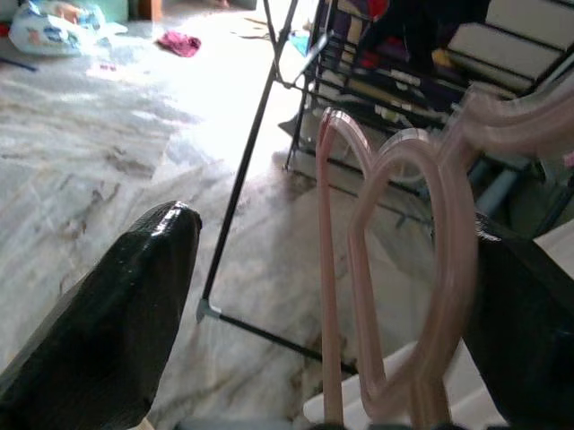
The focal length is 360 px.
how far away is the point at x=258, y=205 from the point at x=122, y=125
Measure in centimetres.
It comes to 59.0 centimetres.
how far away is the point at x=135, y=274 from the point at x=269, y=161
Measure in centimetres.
It comes to 128.2 centimetres.
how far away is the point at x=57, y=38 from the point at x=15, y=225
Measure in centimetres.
It comes to 94.4 centimetres.
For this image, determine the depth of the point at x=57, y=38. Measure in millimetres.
Looks like 1466 millimetres.
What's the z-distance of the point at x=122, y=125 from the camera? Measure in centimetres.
129.5 centimetres.
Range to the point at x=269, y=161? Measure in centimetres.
Approximately 133.0 centimetres.
